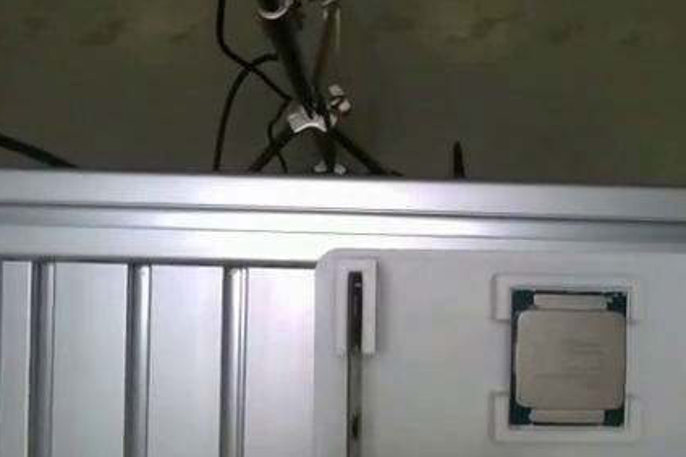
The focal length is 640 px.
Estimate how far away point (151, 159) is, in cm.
109.4
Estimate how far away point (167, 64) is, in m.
1.11
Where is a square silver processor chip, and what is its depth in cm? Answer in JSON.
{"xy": [568, 357], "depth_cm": 24.2}
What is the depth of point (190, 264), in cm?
26.1
